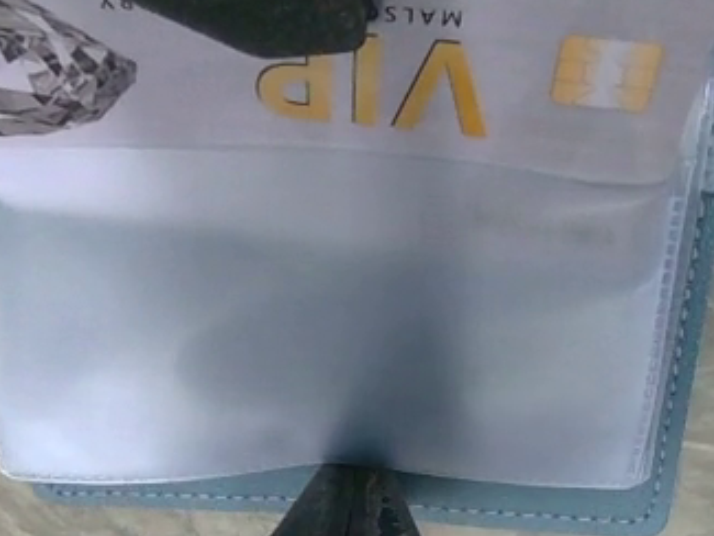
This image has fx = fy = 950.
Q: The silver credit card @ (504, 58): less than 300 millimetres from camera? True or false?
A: True.
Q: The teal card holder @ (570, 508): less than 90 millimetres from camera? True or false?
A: False.
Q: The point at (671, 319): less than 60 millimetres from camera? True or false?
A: False.
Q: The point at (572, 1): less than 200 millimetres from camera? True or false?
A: True.
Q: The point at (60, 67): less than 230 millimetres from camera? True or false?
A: True.
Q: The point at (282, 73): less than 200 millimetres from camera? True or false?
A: True.
